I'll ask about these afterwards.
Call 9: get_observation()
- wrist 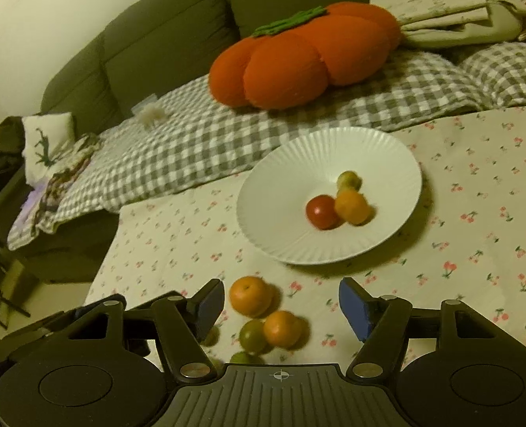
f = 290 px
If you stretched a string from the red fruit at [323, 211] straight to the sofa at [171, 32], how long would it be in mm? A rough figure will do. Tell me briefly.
Best guess: 884 mm.

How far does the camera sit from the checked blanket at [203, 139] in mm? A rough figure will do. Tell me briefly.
Around 487 mm.

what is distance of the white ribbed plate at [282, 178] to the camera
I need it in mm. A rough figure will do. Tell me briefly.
That's 369 mm.

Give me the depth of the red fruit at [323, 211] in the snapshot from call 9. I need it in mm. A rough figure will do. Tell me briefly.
Estimated at 295 mm.

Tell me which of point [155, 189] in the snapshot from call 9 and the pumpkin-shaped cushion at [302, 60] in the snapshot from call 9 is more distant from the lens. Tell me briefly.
It would be point [155, 189] in the snapshot from call 9.

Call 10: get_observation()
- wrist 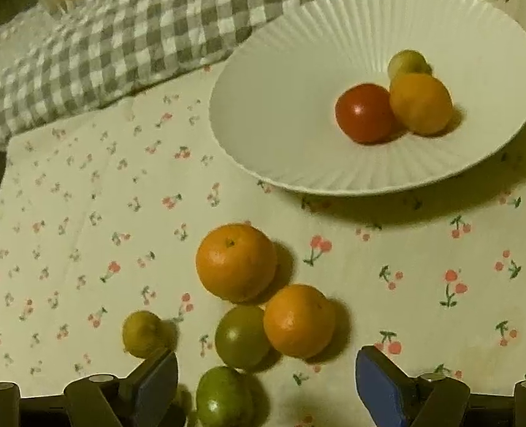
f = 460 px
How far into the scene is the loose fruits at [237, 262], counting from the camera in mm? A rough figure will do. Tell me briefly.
Its depth is about 223 mm.

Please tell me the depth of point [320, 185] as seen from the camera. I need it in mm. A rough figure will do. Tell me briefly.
Somewhere near 221 mm.

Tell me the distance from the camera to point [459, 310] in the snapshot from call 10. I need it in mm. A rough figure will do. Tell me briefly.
The depth is 191 mm.

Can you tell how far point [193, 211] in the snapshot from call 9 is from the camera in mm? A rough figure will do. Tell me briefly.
Close to 455 mm.

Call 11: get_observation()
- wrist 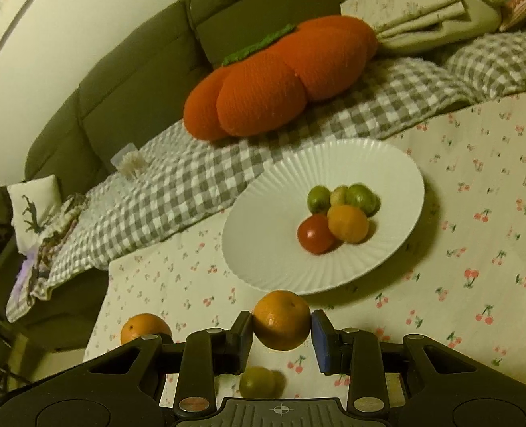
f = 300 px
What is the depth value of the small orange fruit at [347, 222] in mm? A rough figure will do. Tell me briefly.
It's about 239 mm away.

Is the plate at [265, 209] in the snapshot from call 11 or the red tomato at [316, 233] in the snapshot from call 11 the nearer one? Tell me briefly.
I'd say the red tomato.

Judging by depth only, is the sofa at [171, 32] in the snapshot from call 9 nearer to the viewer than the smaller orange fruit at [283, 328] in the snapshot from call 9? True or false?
False.

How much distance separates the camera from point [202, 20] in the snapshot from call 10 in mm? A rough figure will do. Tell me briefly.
Its depth is about 395 mm.

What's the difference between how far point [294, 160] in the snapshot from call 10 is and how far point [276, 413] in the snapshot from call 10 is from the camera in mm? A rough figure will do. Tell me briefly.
by 59 mm

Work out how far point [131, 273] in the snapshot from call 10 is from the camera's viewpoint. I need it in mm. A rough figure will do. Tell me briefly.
Roughly 292 mm from the viewpoint.

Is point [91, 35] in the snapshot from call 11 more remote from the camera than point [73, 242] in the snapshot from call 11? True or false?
True.

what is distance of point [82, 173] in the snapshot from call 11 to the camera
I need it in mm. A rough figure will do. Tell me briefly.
Somewhere near 1045 mm.

